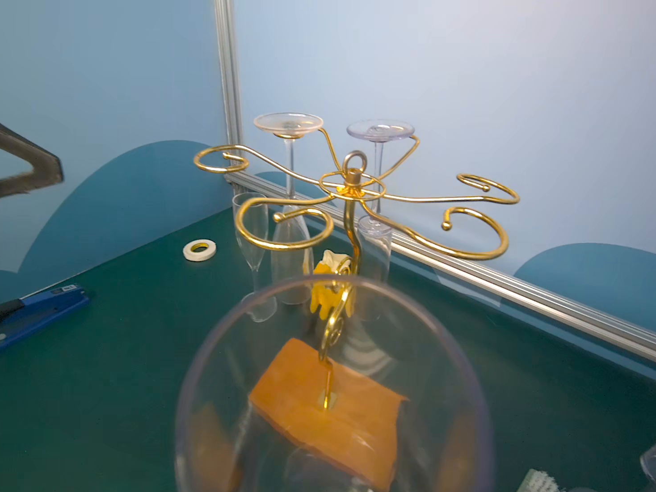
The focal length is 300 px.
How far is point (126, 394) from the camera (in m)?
0.432
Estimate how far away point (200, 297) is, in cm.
60.0
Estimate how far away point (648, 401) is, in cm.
46.1
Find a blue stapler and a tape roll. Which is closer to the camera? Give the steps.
Blue stapler: pixel (23, 317), depth ~ 49.7 cm
Tape roll: pixel (193, 255), depth ~ 69.9 cm
Depths: 49.7 < 69.9
Answer: blue stapler
